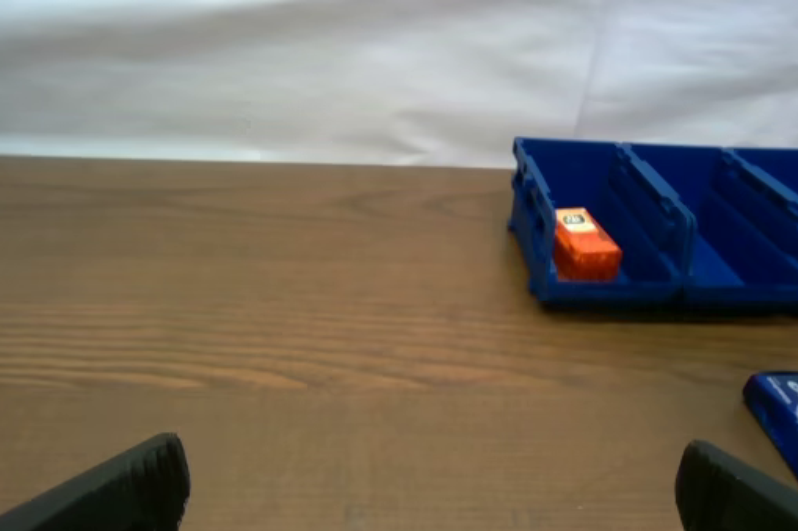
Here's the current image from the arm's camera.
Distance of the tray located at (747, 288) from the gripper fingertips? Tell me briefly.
Around 364 mm, I'd say.
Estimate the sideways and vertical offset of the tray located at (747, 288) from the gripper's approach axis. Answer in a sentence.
The gripper should go 221 mm right and 95 mm down.
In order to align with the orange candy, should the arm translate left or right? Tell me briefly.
Confirmed: right.
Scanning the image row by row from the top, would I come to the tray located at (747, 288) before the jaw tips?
Yes.
